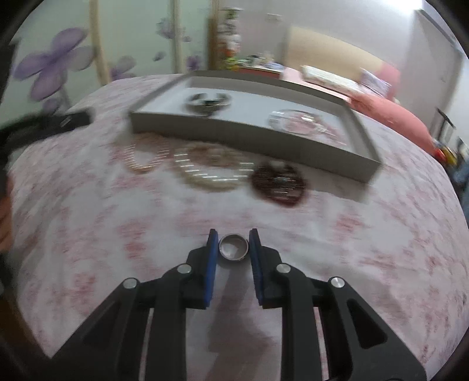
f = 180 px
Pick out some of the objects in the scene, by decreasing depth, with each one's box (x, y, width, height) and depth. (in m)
1. white pillow: [302, 65, 60, 31]; 1.280 m
2. white pearl bracelet: [174, 142, 80, 48]; 0.190 m
3. gray shallow box: [130, 71, 251, 111]; 0.170 m
4. dark red beaded bracelet: [252, 163, 54, 44]; 0.161 m

